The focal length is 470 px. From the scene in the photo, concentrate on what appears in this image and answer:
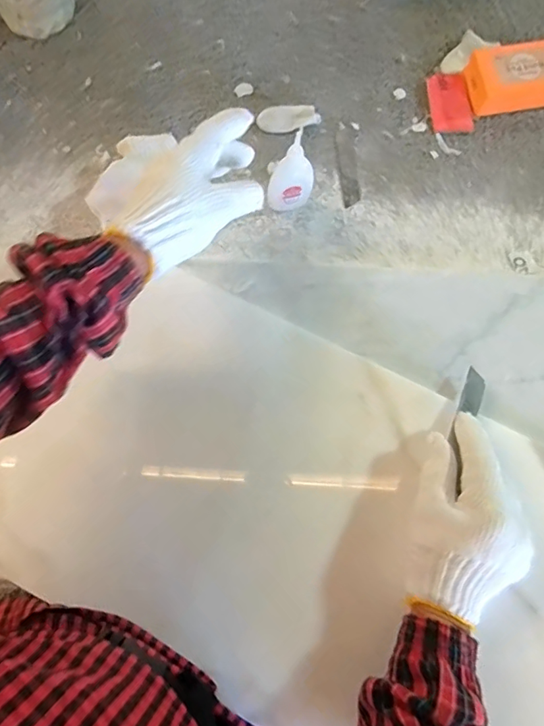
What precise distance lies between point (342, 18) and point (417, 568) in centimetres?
58.8

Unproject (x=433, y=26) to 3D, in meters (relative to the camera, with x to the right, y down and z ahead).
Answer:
(0.186, -0.388, 0.550)

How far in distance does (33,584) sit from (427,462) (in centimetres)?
33.5

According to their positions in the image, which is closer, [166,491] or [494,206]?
[166,491]

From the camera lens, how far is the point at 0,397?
0.910 feet

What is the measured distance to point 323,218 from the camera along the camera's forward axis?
48.4 centimetres

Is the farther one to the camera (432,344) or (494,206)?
(494,206)

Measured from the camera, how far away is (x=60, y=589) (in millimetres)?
371

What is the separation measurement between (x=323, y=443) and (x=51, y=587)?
0.829 ft

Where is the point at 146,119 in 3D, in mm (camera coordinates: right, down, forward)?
(-137, -264, 507)

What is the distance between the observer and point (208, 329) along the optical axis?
436 mm

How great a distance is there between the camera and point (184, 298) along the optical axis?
0.441 m

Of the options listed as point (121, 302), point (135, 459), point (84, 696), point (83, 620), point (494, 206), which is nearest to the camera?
point (84, 696)

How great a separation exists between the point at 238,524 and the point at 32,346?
220 millimetres

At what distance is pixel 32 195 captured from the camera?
48.2 centimetres

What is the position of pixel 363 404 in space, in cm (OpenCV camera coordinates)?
(8.0, 3.7, 41.1)

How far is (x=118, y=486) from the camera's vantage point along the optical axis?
40.3 centimetres

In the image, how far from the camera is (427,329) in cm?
44.4

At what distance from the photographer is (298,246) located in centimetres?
47.1

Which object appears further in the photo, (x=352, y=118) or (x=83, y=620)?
(x=352, y=118)

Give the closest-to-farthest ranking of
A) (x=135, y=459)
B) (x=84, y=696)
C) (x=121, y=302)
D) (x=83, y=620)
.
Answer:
(x=84, y=696) → (x=121, y=302) → (x=83, y=620) → (x=135, y=459)

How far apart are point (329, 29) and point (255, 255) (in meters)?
0.298

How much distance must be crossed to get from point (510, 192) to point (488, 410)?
0.785 feet
